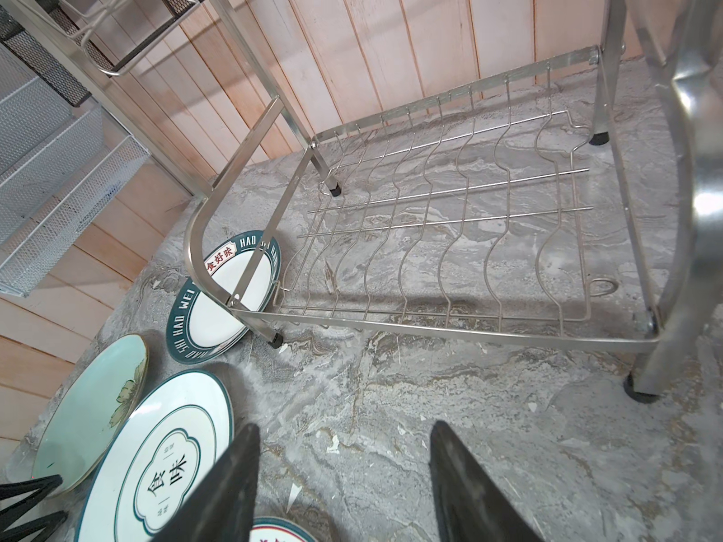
From the viewpoint of this photo, point <37, 199> is forty-nine centimetres away.
In camera coordinates, point <279, 69> has a depth of fifty-one centimetres.
The camera is separated from point <655, 168> by twenty-seven centimetres.
Weighing point <192, 189> against point <110, 178> for camera distance, the nearer is point <110, 178>.
Measured from the camera, point <388, 395> is twenty-seven centimetres away.
As the crow flies, point <192, 189> to point <10, 375> is forty-seven centimetres.
In the real scene, point <37, 199> and point <388, 395> are separated by sixty-five centimetres, point to point.
